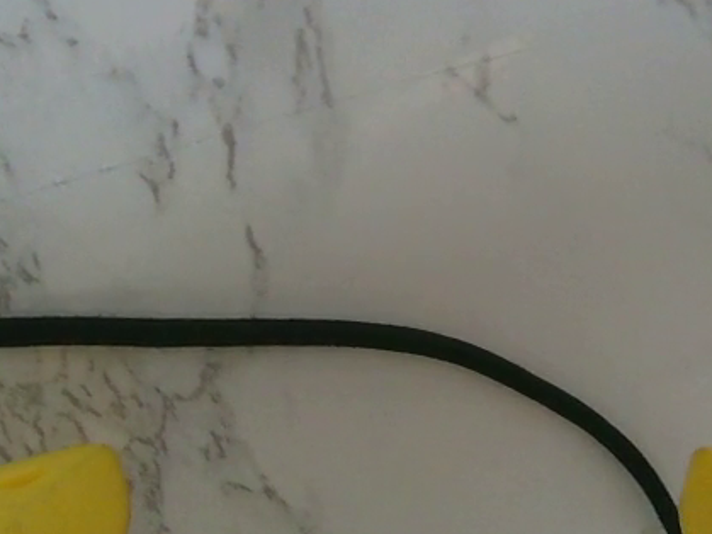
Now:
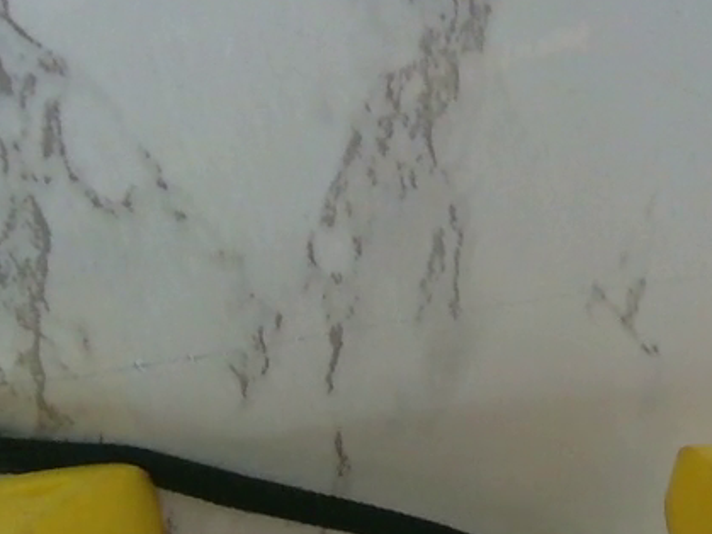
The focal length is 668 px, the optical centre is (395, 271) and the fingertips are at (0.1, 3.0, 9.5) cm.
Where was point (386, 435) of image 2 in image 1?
[291, 223]
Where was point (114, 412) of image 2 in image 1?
[43, 230]
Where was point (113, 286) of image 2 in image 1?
[23, 112]
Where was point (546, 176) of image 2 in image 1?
out of view
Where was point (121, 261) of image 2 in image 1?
[26, 88]
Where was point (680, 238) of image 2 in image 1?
[511, 16]
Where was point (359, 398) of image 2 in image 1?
[260, 191]
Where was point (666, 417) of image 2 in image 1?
[539, 179]
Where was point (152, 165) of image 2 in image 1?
[39, 0]
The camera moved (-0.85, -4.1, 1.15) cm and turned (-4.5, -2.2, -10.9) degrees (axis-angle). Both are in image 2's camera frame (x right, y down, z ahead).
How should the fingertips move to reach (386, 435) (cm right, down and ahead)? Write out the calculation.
Match in image 1: (291, 223)
Lens distortion: small
With the camera's turn undone = (291, 223) rotated by (4.5, 2.2, 10.9) degrees = (332, 154)
Parallax in y = 154 - 435 = -281 px
Pixels from centre = 154 - 271 = -117 px
Depth = (focal length * move down - pixels from centre * move ahead) / parallax = (668 * (-4.1) - (-117) * 1.15) / (-281) = (-2738.8 - (-134.55)) / (-281) = -2604.25 / (-281) = 9.3 cm
Right of the camera = (x - centre x) * depth / focal length = (386 - 395) * 9.3 / 668 = -0.1 cm
Down from the camera = (y - centre y) * depth / focal length = (435 - 271) * 9.3 / 668 = 2.3 cm
Offset = (right, down, depth) - fingertips = (-0.1, 2.3, 9.3) - (0.1, 3.0, 9.5) = (-0.2, -0.7, -0.2) cm
If I closed now, would that point be between the fingertips? yes
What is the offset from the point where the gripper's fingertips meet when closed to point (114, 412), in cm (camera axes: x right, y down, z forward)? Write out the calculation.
Match in image 1: (43, 230)
Lens distortion: small
With the camera's turn undone = (43, 230) rotated by (4.5, 2.2, 10.9) degrees = (90, 115)
Parallax in y = 115 - 412 = -297 px
Pixels from centre = 115 - 271 = -156 px
Depth = (focal length * move down - pixels from centre * move ahead) / parallax = (668 * (-4.1) - (-156) * 1.15) / (-297) = (-2738.8 - (-179.4)) / (-297) = -2559.4 / (-297) = 8.6 cm
Right of the camera = (x - centre x) * depth / focal length = (114 - 395) * 8.6 / 668 = -3.6 cm
Down from the camera = (y - centre y) * depth / focal length = (412 - 271) * 8.6 / 668 = 1.8 cm
Offset = (right, down, depth) - fingertips = (-3.6, 1.8, 8.6) - (0.1, 3.0, 9.5) = (-3.7, -1.2, -0.9) cm
If I closed now, would that point be between the fingertips? maybe
